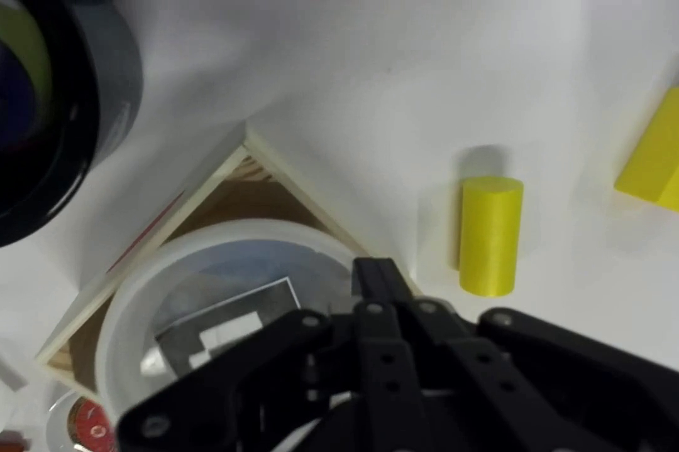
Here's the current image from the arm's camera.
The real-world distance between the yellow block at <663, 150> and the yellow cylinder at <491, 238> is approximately 4 in.
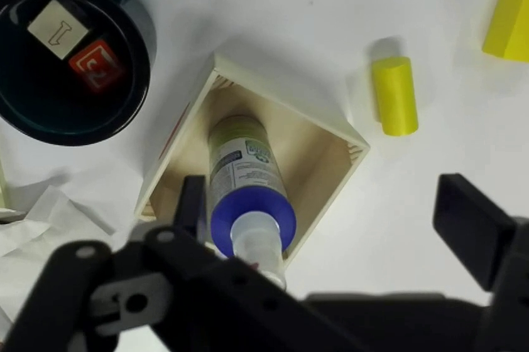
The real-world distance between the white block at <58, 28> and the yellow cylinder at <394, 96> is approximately 10 in.
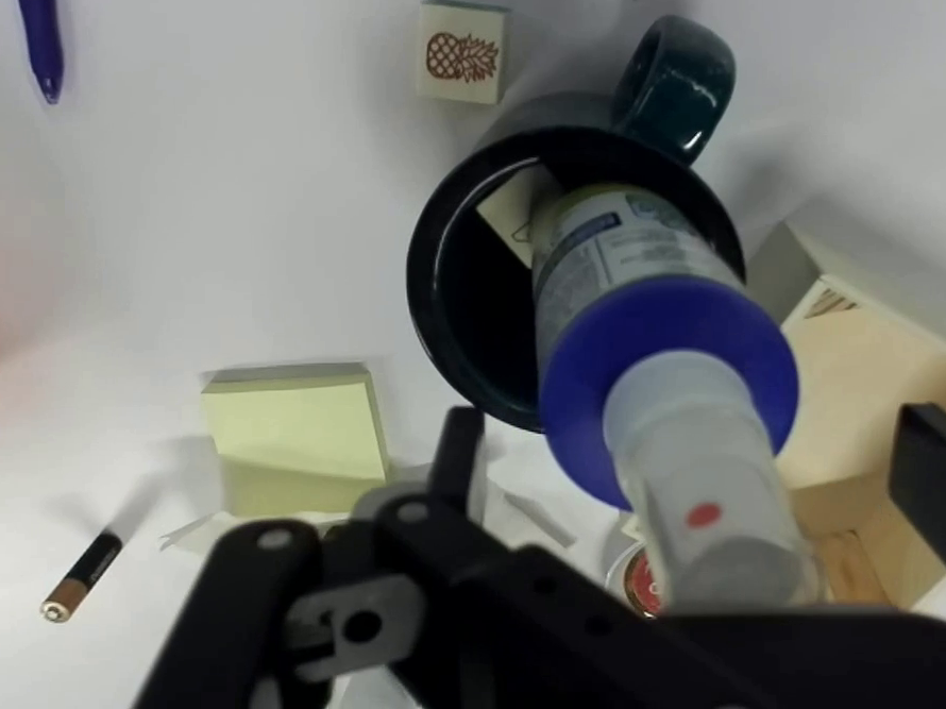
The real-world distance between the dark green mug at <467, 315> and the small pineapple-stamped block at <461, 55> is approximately 4 in.
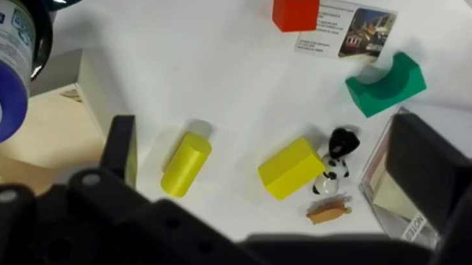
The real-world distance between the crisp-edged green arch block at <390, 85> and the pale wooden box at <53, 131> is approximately 13 in.
